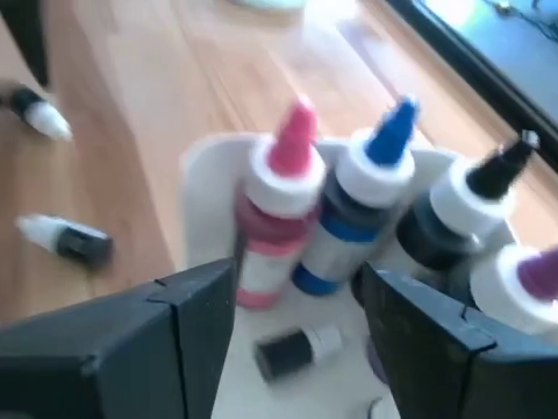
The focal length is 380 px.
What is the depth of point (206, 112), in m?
0.283
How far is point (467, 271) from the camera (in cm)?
14.2
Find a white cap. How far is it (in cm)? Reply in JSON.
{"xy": [472, 214], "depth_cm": 14.0}
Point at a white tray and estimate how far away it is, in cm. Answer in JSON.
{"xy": [329, 391], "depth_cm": 18.0}
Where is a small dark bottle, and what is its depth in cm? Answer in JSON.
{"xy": [77, 242], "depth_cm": 18.9}
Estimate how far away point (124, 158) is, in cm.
24.4
